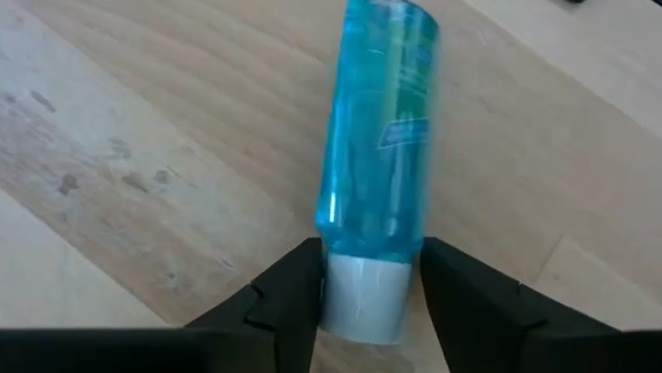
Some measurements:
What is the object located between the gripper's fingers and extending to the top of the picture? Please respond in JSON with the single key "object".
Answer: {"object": "blue bottle with a white cap"}
What's the camera depth reading for the blue tube @ x=379, y=188, in centimetres?
Answer: 8.9 centimeters.
I'd like to know how much farther the surface at x=493, y=264 is than the surface at x=309, y=272 from where the camera is. In centimetres, please.
Answer: 2.7 centimeters.
Find out if the surface at x=619, y=182 is farther than 6 centimeters from the camera
Answer: Yes.
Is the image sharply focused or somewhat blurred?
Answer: Somewhat blurred
Depth to the surface at x=288, y=50, please. In centimetres, please.
Answer: 11.8 centimeters.
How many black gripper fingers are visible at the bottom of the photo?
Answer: Two gripper fingers
